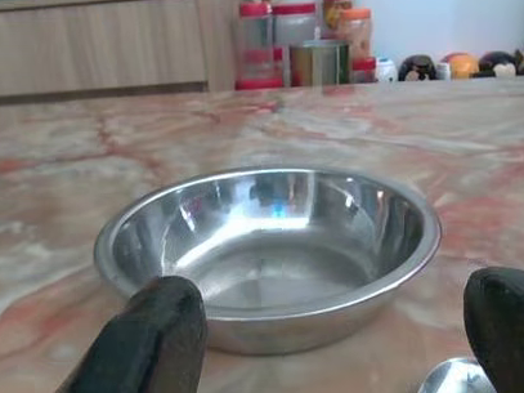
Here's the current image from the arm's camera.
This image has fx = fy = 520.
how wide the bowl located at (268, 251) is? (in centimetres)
15.6 centimetres or so.
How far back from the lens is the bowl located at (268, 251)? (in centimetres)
Somewhere near 31.3 centimetres.
